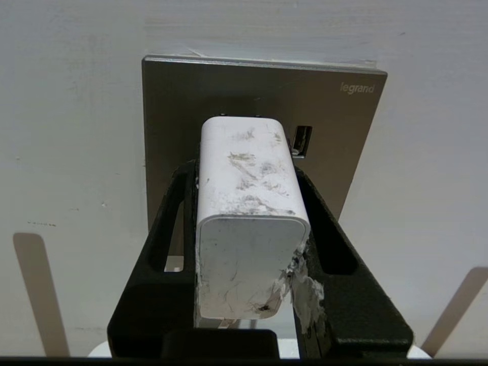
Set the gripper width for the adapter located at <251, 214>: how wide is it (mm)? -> about 31 mm
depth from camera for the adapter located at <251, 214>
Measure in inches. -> about 4 in
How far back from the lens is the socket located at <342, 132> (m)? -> about 0.13 m
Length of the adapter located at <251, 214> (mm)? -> about 72 mm
